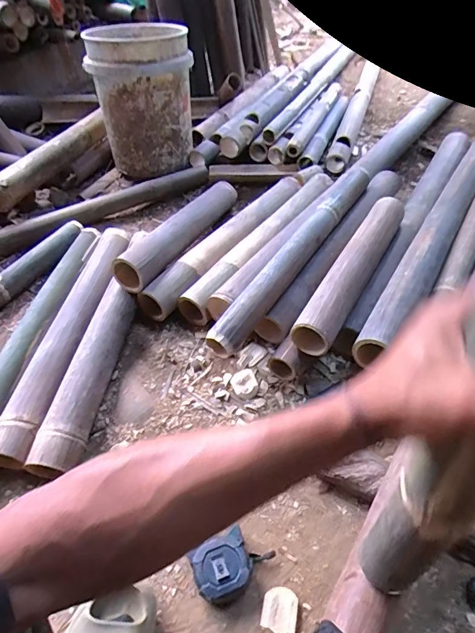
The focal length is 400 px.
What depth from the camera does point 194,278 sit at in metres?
0.912

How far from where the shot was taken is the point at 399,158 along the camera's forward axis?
1310 mm

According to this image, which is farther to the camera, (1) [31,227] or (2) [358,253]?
(1) [31,227]

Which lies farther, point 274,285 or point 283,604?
point 274,285

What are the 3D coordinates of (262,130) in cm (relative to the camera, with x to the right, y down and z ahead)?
(8.2, -60.6, 131.7)

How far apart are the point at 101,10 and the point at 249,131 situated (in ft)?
3.441

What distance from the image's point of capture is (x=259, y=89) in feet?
5.285

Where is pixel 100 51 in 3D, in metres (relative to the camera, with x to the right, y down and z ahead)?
(-0.359, -0.696, 1.060)

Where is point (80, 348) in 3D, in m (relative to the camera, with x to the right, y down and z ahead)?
(-0.306, 0.062, 0.787)

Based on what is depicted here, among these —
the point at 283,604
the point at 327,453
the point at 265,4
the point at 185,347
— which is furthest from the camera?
the point at 265,4

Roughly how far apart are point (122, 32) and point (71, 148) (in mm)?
367

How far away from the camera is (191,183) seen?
1281 millimetres

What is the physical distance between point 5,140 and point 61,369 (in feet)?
3.502

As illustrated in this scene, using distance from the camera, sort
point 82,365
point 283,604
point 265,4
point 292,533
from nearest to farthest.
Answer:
point 283,604 → point 292,533 → point 82,365 → point 265,4

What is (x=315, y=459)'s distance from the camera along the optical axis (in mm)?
244

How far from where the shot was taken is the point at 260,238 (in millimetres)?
989

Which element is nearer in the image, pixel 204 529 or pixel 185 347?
pixel 204 529

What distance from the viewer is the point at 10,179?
1.085m

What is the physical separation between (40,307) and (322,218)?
2.145 ft

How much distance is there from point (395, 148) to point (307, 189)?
0.371 m

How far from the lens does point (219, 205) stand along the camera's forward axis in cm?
113.1

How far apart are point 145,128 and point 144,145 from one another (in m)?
0.048

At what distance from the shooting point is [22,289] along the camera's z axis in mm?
948
